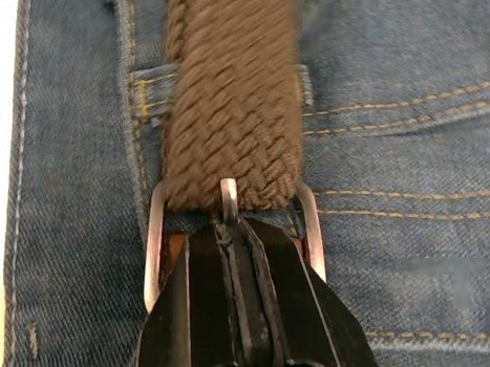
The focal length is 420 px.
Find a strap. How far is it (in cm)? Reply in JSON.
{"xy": [235, 120], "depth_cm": 9.7}
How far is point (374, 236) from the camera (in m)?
0.105
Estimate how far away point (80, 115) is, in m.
0.118
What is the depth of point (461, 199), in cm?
10.8
